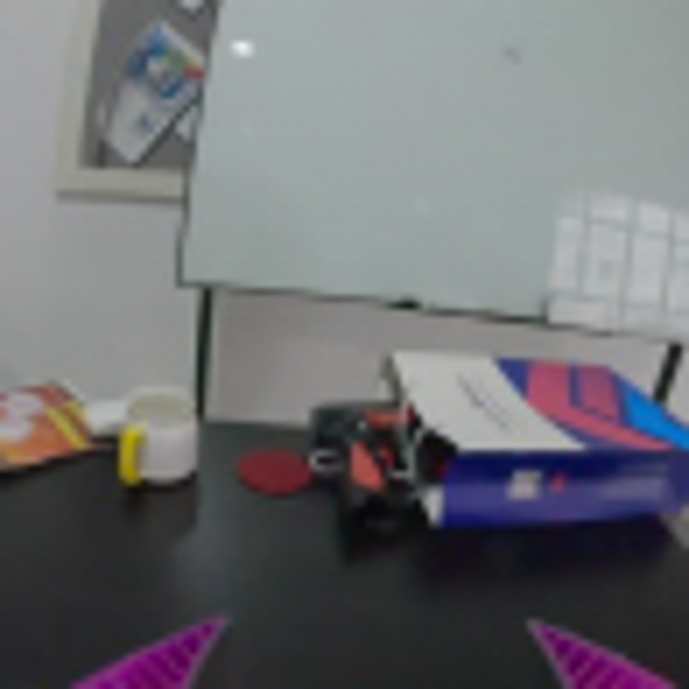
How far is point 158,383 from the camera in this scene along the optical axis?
154.5 cm

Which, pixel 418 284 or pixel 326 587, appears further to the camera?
pixel 418 284

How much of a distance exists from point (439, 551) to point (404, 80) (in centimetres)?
79.1

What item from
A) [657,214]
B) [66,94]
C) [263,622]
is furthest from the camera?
[66,94]

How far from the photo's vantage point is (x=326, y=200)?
3.421 feet

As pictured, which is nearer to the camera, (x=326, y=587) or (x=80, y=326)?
(x=326, y=587)

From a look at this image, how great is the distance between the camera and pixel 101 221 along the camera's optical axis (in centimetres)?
139.5

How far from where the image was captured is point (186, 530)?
1.958 ft

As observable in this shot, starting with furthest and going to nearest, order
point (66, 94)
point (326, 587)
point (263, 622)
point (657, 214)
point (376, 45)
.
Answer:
point (66, 94)
point (657, 214)
point (376, 45)
point (326, 587)
point (263, 622)

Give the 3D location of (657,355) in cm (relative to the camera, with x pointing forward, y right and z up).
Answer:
(173.9, 96.8, -1.7)

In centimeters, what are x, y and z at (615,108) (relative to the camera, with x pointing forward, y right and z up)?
(108.4, 53.0, 48.4)

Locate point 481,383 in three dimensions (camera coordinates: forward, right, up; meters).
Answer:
(0.863, 0.195, -0.053)

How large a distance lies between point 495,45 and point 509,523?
843mm

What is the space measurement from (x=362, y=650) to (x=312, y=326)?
1.11 metres

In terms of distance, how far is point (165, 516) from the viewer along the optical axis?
2.006 feet

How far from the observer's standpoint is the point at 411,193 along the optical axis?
106.3 centimetres

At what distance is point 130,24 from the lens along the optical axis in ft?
4.03

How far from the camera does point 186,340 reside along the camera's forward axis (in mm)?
1521

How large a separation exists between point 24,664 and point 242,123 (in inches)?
34.19

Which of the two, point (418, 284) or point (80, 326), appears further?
point (80, 326)

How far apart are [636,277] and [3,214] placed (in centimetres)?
147.9

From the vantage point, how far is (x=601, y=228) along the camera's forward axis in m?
1.14

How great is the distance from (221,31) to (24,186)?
704 millimetres
